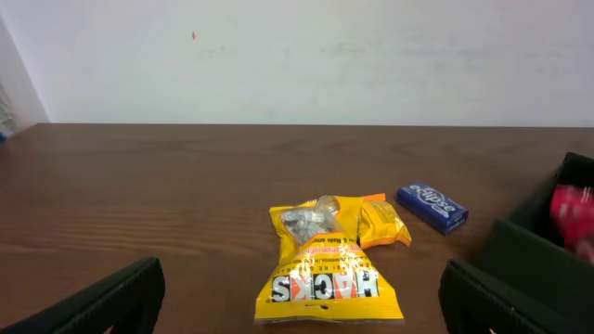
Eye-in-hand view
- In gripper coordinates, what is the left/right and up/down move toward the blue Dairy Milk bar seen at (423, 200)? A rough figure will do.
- right by 15 cm / down by 12 cm
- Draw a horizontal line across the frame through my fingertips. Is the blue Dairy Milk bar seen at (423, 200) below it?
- no
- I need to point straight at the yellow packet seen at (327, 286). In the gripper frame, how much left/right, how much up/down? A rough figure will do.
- right by 2 cm / down by 12 cm
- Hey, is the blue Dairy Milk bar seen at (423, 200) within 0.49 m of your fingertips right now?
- yes
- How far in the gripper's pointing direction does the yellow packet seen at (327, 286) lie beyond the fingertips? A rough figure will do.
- 11 cm
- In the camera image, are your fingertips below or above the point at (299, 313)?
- above
